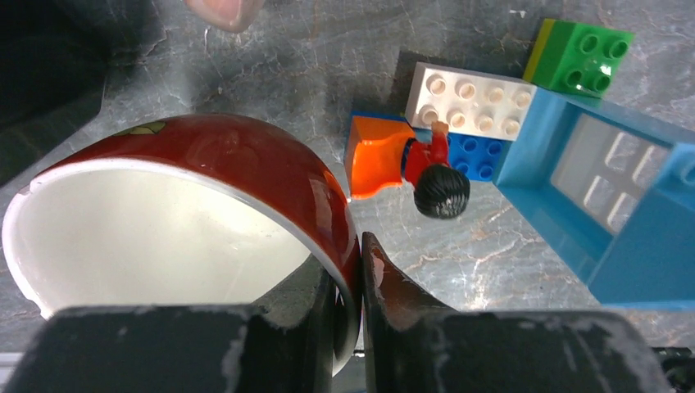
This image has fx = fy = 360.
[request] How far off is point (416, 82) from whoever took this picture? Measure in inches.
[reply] I'd estimate 7 inches.
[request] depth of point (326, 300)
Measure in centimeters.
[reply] That's 9 centimeters.
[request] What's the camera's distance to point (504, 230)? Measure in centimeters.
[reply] I'd say 27 centimeters.
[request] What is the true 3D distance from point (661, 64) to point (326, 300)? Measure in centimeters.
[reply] Just about 26 centimeters.
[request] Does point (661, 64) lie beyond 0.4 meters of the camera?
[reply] no
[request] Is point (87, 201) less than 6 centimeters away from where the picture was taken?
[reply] no
